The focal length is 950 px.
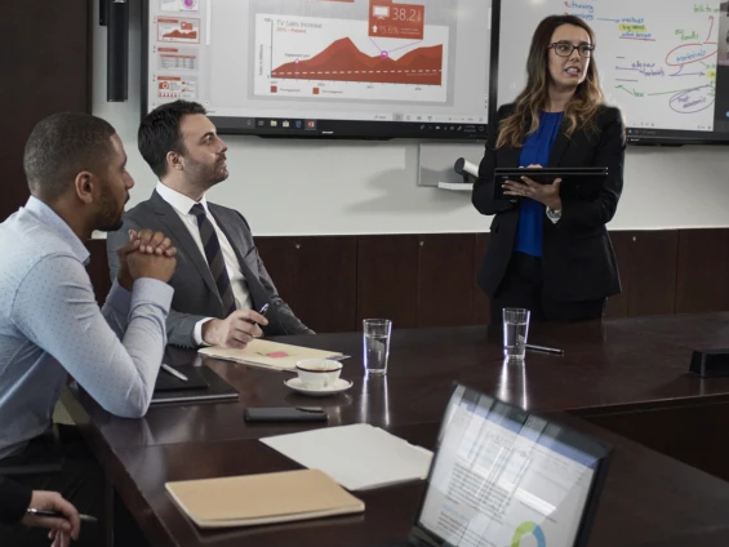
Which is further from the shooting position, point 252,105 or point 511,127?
point 252,105

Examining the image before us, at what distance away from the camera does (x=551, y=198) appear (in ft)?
10.4

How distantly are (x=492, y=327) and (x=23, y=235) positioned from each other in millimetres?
1430

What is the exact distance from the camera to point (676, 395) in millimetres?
2165

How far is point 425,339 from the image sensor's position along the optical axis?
2658mm

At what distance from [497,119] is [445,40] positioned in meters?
1.34

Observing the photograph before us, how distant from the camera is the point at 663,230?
18.3ft

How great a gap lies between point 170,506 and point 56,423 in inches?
38.6

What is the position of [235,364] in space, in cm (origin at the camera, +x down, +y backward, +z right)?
(22, -228, -31)

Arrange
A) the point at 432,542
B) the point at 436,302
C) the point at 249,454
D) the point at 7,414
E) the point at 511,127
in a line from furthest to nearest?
the point at 436,302 → the point at 511,127 → the point at 7,414 → the point at 249,454 → the point at 432,542

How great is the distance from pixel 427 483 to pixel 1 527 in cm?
104

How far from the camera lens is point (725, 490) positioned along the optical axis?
152 centimetres

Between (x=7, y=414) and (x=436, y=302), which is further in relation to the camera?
(x=436, y=302)

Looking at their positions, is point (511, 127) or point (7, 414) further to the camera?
point (511, 127)

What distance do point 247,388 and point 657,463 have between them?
85cm

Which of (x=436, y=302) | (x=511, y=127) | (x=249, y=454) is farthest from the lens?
(x=436, y=302)

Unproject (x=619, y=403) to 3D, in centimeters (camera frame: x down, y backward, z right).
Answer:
(27, -207, 54)

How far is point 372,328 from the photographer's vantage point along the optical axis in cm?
221

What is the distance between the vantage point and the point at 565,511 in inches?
40.9

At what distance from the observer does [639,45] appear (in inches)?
210

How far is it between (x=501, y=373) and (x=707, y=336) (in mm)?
899

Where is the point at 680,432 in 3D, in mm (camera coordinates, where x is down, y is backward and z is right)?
(349, -2179, 692)

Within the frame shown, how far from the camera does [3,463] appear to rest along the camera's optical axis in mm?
1964
